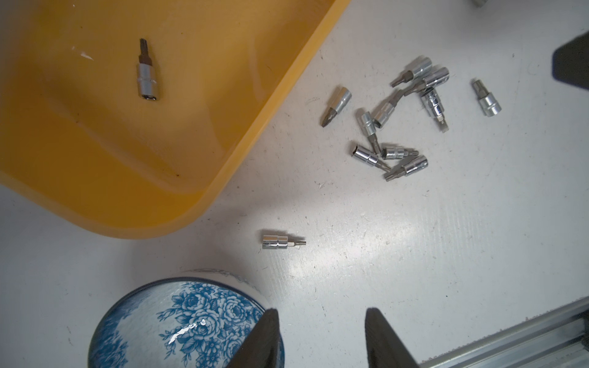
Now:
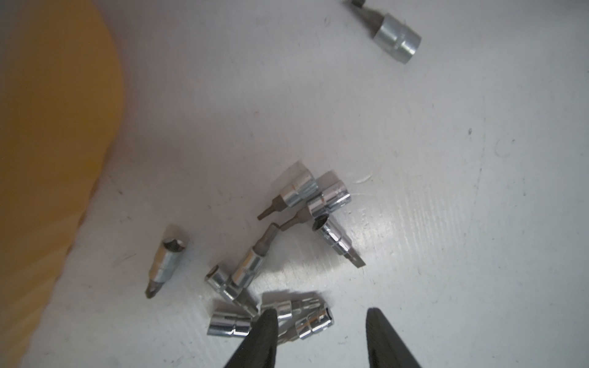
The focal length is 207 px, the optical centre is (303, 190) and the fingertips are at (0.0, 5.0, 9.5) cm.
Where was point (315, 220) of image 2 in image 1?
[426, 90]
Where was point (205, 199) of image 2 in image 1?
[364, 70]
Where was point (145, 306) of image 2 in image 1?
[314, 136]
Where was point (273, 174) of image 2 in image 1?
[404, 61]
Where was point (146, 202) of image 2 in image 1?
[332, 66]
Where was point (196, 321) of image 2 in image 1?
[340, 155]
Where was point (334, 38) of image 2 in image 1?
out of view
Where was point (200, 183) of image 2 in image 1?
[363, 60]
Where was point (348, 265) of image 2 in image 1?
[435, 131]
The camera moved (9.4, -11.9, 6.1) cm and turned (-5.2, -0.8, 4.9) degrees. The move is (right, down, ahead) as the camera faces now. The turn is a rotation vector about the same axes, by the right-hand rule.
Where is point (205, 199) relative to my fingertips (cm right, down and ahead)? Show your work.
Same point in image 1: (364, 70)
Lens distortion: small, but non-square pixels can throw off triangulation
Depth by eye ≈ 10.5 cm
Right of the camera = (x − centre x) × depth ÷ focal length = (205 − 303) × 10.5 ÷ 207 = -5.0 cm
Down from the camera = (y − centre y) × depth ÷ focal length = (199 − 190) × 10.5 ÷ 207 = 0.5 cm
From the fingertips = (right, down, depth) − fingertips = (-5.0, 0.5, 10.5) − (0.0, 5.0, 9.5) = (-5.0, -4.5, 1.0) cm
Is that point where the fingertips would close? no
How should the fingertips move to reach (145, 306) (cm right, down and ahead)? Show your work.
Same point in image 1: (314, 136)
Lens distortion: small
With the camera's turn undone = (314, 136) rotated by (5.2, 0.8, -4.9) degrees = (312, 114)
Disparity in y = 114 − 306 = -192 px
Pixels from centre = 114 − 190 = -76 px
Depth = (focal length × move down − pixels from centre × move ahead) ÷ disparity = (207 × (-11.9) − (-76) × 6.1) ÷ (-192) = (-2463.3 − (-463.6)) ÷ (-192) = -1999.7 ÷ (-192) = 10.4 cm
Right of the camera ≈ -8.0 cm
Down from the camera ≈ 5.5 cm
From the fingertips = (right, down, depth) − fingertips = (-8.0, 5.5, 10.4) − (0.0, 5.0, 9.5) = (-8.0, 0.5, 0.9) cm
Is that point where the fingertips would close? no
